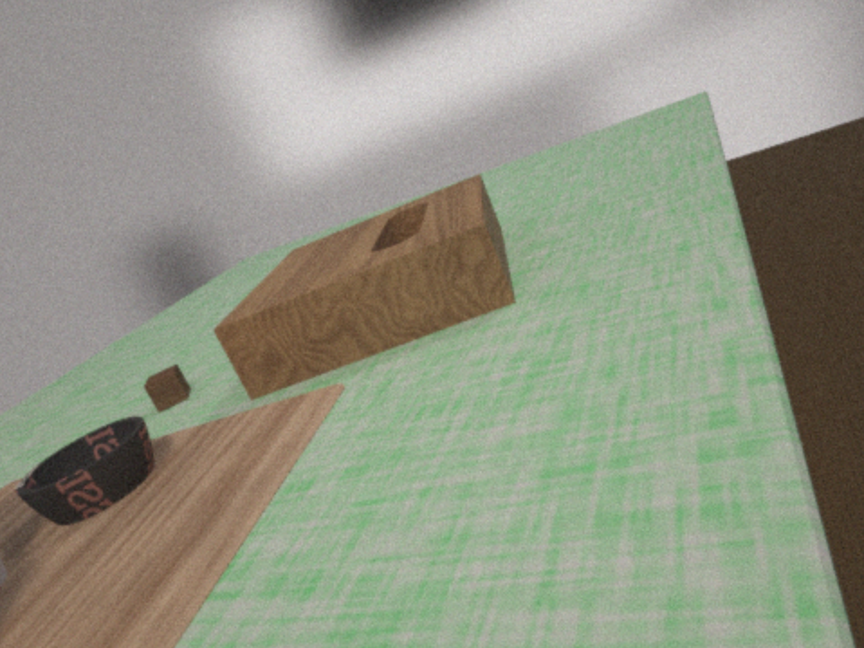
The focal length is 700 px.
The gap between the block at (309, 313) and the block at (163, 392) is 6.4 cm.
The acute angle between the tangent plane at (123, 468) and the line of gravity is 15°.
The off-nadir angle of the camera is 73°.
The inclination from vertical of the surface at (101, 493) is 19°.
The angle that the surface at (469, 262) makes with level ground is 90°.
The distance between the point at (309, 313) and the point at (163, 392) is 14.2 cm.
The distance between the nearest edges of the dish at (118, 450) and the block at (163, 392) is 7.1 cm.
